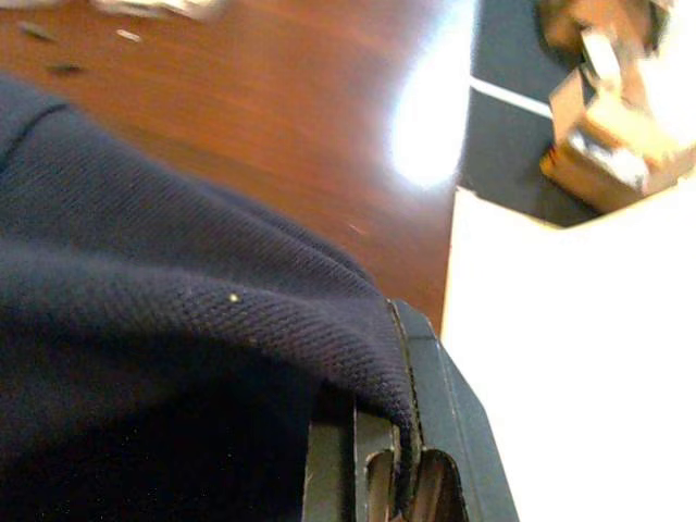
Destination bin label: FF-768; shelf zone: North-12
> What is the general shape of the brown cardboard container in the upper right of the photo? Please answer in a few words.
Box-shaped, with an open top
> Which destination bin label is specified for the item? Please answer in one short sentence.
The specified destination bin label is FF-768.
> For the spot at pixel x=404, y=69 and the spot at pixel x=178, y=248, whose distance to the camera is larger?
spot at pixel x=404, y=69
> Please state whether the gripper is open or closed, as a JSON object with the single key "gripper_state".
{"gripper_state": "closed"}
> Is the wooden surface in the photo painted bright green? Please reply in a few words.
No, it is not.
